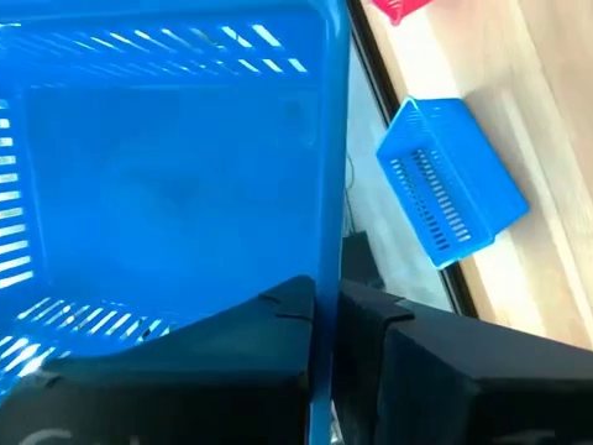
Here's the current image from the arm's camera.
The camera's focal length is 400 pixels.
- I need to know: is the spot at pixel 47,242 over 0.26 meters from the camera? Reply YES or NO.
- NO
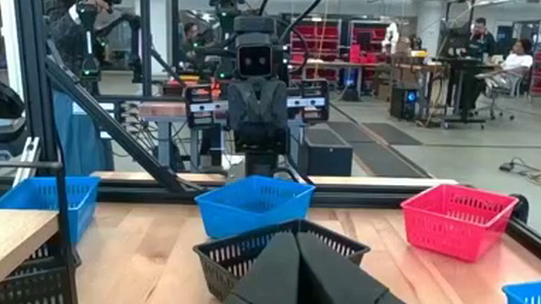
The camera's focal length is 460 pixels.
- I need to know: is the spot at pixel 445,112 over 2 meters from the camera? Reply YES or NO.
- YES
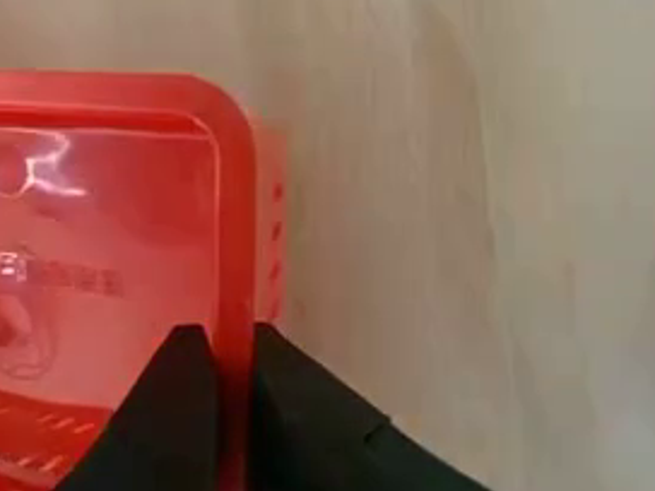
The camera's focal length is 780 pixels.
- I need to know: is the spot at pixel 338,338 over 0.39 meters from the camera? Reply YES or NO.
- NO
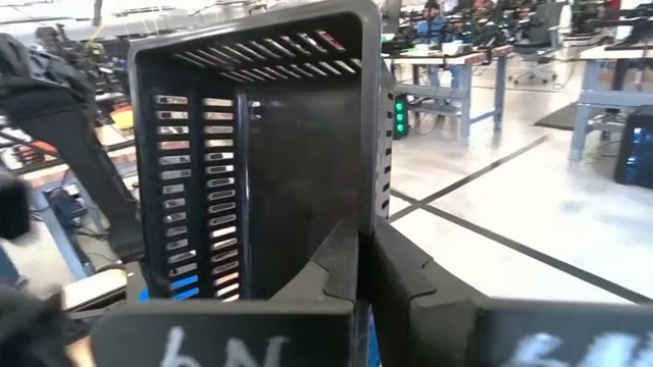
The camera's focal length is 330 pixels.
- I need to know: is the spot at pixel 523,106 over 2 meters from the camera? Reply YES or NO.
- YES
